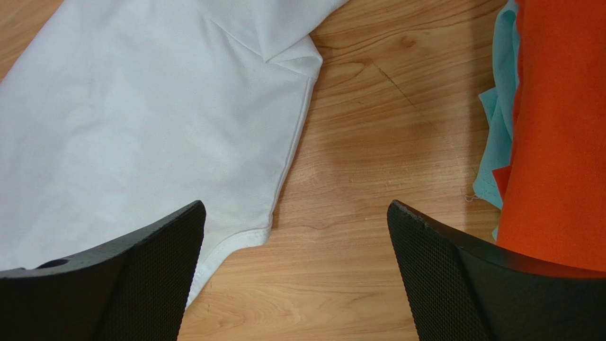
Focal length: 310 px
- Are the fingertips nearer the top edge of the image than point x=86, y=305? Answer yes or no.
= Yes
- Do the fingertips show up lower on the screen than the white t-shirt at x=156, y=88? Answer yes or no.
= Yes
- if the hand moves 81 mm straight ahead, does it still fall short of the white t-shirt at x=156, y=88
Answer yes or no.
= Yes
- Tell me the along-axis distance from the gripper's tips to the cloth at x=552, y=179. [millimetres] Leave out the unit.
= 5
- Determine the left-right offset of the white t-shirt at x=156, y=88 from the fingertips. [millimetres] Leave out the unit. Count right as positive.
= -125
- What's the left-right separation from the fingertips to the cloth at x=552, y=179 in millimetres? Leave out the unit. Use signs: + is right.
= 120
